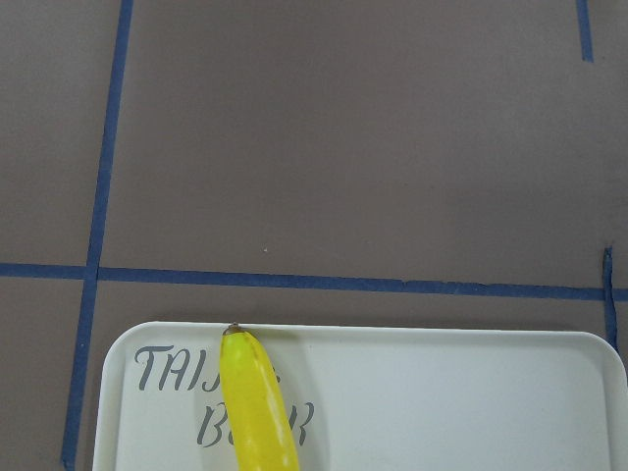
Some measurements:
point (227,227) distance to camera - 0.352 m
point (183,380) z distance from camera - 0.327 m
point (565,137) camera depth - 0.386 m
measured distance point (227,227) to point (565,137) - 0.293 m
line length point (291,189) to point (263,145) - 0.043 m
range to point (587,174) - 0.381 m
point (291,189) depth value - 0.362 m
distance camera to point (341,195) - 0.363 m
